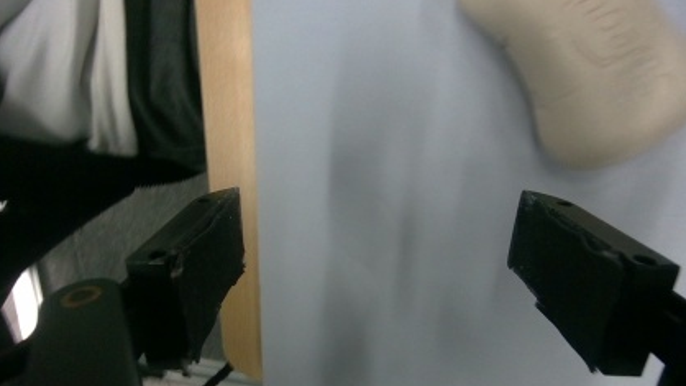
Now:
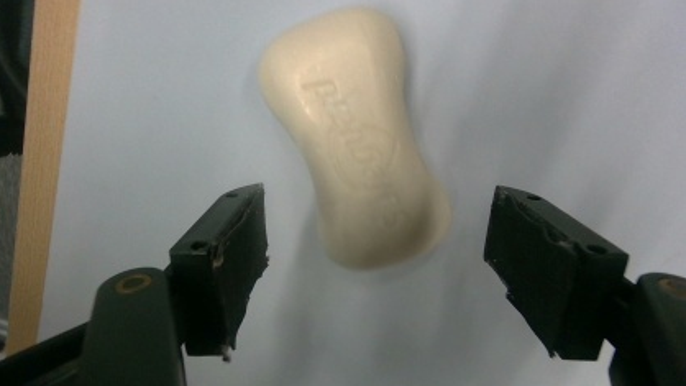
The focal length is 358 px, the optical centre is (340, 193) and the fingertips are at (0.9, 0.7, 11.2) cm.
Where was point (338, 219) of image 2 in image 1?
[581, 106]
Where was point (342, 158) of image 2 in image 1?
[583, 32]
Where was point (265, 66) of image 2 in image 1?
out of view
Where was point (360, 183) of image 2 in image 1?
[608, 53]
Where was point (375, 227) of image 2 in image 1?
[629, 102]
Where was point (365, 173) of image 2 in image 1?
[615, 39]
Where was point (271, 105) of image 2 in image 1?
[473, 14]
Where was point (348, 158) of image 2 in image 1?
[591, 29]
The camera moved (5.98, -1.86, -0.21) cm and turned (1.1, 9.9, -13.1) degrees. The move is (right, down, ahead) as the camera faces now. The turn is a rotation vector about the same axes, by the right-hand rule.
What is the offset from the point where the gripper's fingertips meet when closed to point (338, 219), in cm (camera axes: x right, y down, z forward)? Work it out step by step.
In image 1: (581, 106)
Lens distortion: small
Corrected for the turn = (581, 106) rotated by (-1.1, -9.9, 13.1) degrees = (511, 166)
Shift in x = 511 − 338 = 173 px
Pixels from centre = 511 − 340 = 171 px
Depth = (focal length × move right − pixels from centre × move ahead) ÷ shift = (358 × 5.98 − 171 × (-0.21)) ÷ 173 = (2140.84 − (-35.91)) ÷ 173 = 2176.75 ÷ 173 = 12.6 cm
Right of the camera = (x − centre x) × depth ÷ focal length = (338 − 340) × 12.6 ÷ 358 = -0.1 cm
Down from the camera = (y − centre y) × depth ÷ focal length = (219 − 193) × 12.6 ÷ 358 = 0.9 cm
From the fingertips = (right, down, depth) − fingertips = (-0.1, 0.9, 12.6) − (0.9, 0.7, 11.2) = (-1.0, 0.2, 1.4) cm
Would the fingertips close on that exact spot? maybe
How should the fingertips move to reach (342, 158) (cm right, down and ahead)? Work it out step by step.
In image 1: (583, 32)
Lens distortion: small
Corrected for the turn = (583, 32) rotated by (-1.1, -9.9, 13.1) degrees = (526, 102)
Shift in x = 526 − 342 = 184 px
Pixels from centre = 526 − 340 = 186 px
Depth = (focal length × move right − pixels from centre × move ahead) ÷ shift = (358 × 5.98 − 186 × (-0.21)) ÷ 184 = (2140.84 − (-39.06)) ÷ 184 = 2179.9 ÷ 184 = 11.8 cm
Right of the camera = (x − centre x) × depth ÷ focal length = (342 − 340) × 11.8 ÷ 358 = 0.1 cm
Down from the camera = (y − centre y) × depth ÷ focal length = (158 − 193) × 11.8 ÷ 358 = -1.2 cm
From the fingertips = (right, down, depth) − fingertips = (0.1, -1.2, 11.8) − (0.9, 0.7, 11.2) = (-0.8, -1.9, 0.6) cm
Would the fingertips close on that exact spot? maybe
